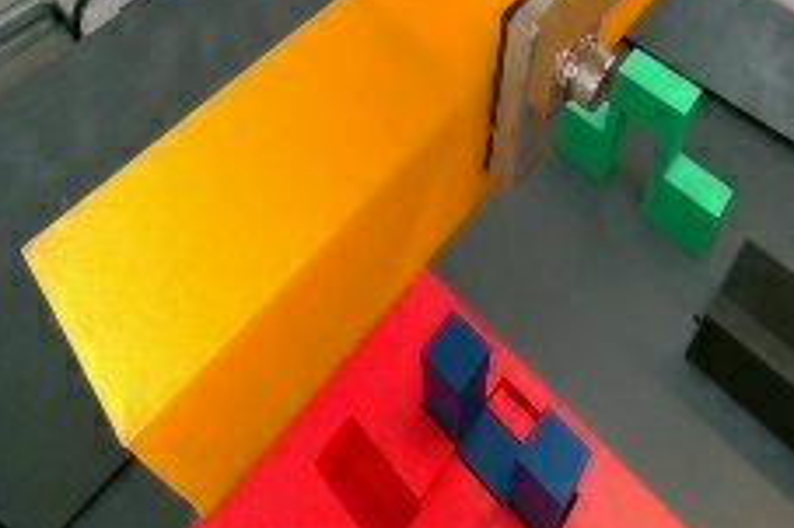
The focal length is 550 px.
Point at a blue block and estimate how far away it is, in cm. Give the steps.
Pixel: (550, 470)
Opposite edges: (527, 522), (565, 428)
Size in pixels = sqrt((565 - 527)**2 + (522 - 428)**2) = 101 px
True size ~ 5.3 cm
Distance = focal length * true size / size in pixels = 550 * 5.3 / 101 = 28.9 cm
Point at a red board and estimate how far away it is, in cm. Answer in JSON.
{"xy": [372, 498], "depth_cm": 37.5}
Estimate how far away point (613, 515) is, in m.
0.33
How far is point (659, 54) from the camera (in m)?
0.61
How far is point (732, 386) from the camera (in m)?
0.41
